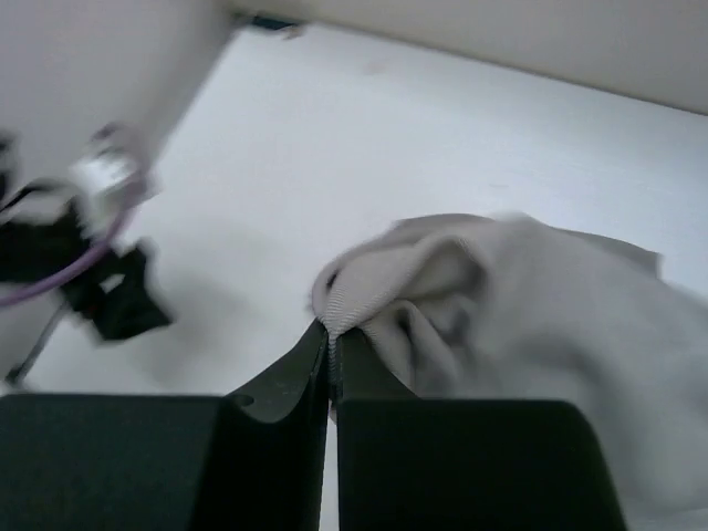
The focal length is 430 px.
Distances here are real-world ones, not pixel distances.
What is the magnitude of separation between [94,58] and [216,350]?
0.453 metres

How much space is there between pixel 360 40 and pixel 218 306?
0.452 m

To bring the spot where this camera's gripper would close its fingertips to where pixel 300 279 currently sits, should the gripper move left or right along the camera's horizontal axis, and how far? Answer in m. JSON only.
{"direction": "left", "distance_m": 0.065}

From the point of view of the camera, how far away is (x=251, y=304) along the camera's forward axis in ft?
1.915

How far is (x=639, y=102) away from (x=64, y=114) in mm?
763

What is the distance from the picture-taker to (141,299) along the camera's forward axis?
40.6cm

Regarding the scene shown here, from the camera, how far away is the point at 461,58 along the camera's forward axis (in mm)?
602

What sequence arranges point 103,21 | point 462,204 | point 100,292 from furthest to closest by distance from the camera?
point 103,21, point 462,204, point 100,292

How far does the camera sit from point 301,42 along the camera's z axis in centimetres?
68.9

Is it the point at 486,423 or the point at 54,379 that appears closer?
the point at 486,423

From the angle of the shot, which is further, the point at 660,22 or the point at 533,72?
the point at 533,72

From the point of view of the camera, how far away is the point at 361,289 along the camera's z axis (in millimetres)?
138

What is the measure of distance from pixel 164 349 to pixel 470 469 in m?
0.638

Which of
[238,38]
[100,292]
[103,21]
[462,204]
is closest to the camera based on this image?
[100,292]

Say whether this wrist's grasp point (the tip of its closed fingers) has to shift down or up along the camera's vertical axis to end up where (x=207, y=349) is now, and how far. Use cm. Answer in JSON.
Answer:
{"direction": "down", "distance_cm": 8.7}

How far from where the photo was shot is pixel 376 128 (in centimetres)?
60.8

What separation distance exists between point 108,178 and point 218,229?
0.908 feet

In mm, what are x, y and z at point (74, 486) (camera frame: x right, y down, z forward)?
(-19, 15, 30)

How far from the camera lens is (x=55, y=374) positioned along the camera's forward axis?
636 millimetres

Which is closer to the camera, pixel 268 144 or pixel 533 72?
pixel 533 72

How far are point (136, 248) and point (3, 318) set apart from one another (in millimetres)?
438

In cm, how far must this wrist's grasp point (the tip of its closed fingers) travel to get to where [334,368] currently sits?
5.6

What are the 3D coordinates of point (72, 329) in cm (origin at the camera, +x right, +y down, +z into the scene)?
(-42.8, 8.6, 65.1)

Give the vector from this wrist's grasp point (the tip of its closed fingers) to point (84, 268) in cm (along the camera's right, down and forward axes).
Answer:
(-22.7, -2.0, 22.1)

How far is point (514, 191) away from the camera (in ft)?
1.739

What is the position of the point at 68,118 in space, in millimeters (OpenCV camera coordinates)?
(-411, -220, 615)

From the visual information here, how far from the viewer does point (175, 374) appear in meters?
0.585
